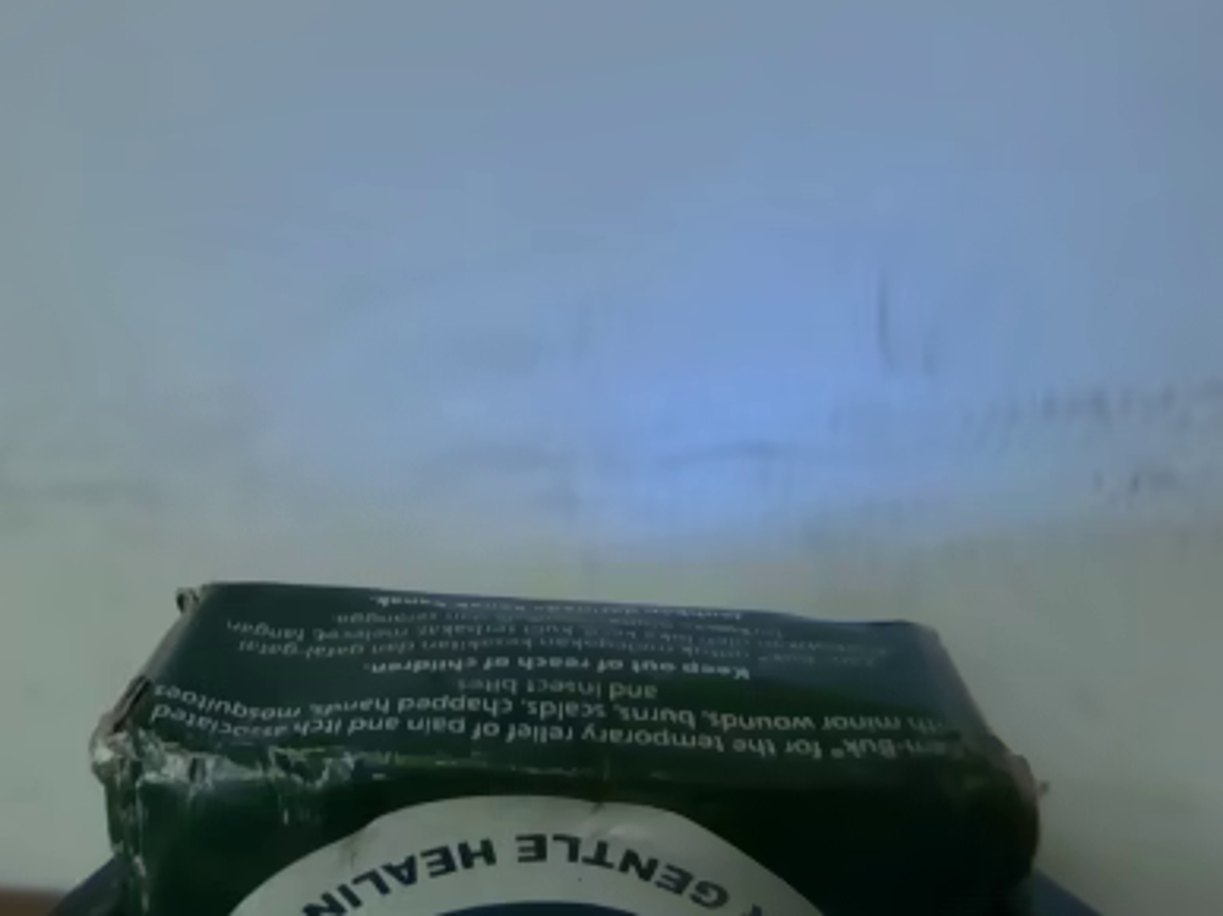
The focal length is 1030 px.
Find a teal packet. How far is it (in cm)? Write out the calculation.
Location: (564, 851)
Opposite edges: (113, 839), (1029, 859)
Size in the image = √((1029 − 113)² + (859 − 839)²) = 916 px
Physical size ≈ 6.1 cm
Distance = focal length × physical size / size in the image = 1030 × 6.1 / 916 = 6.9 cm
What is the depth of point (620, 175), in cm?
17.4
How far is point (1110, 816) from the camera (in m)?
0.22
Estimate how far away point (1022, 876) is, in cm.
7.0
